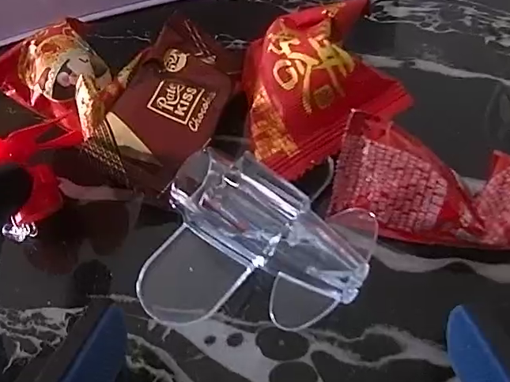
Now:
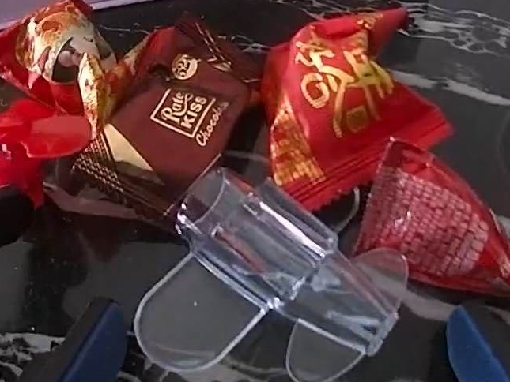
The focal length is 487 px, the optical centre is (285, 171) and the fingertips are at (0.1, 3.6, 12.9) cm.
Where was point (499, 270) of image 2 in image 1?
[460, 221]
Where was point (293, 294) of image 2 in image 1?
[272, 251]
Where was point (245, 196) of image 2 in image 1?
[227, 169]
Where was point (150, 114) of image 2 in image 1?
[147, 103]
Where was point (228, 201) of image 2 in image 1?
[216, 177]
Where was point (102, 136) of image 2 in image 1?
[105, 124]
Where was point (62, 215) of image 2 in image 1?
[72, 202]
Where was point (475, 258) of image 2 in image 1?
[437, 212]
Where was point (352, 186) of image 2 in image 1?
[324, 156]
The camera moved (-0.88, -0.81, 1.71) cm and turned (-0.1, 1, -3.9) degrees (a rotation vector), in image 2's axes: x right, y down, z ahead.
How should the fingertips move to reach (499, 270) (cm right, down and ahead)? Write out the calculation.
Same point in image 1: (460, 221)
Lens distortion: too large to triangulate
Depth ≈ 11.4 cm
Right of the camera ≈ 5.5 cm
Down from the camera ≈ 2.5 cm
From the fingertips = (right, down, depth) - fingertips = (5.5, 2.5, 11.4) - (0.1, 3.6, 12.9) = (5.4, -1.1, -1.5) cm
Would closing now pinch that exact spot? no
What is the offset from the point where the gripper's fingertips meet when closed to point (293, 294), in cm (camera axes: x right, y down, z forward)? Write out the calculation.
Same point in image 1: (272, 251)
Lens distortion: small
Without the rotation = (272, 251) rotated by (0.1, -1, 3.9) degrees = (258, 249)
Parallax in y = 249 - 294 = -45 px
Pixels from centre = 249 - 171 = 78 px
Depth = (focal length · move down - pixels from centre · move ahead) / parallax = (487 · (-0.81) - 78 · 1.71) / (-45) = (-394.47 - 133.38) / (-45) = -527.85 / (-45) = 11.7 cm
Right of the camera = (x - centre x) · depth / focal length = (293 - 285) · 11.7 / 487 = 0.2 cm
Down from the camera = (y - centre y) · depth / focal length = (294 - 171) · 11.7 / 487 = 3.0 cm
From the fingertips = (right, down, depth) - fingertips = (0.2, 3.0, 11.7) - (0.1, 3.6, 12.9) = (0.1, -0.6, -1.2) cm
Would closing now pinch that exact spot? yes
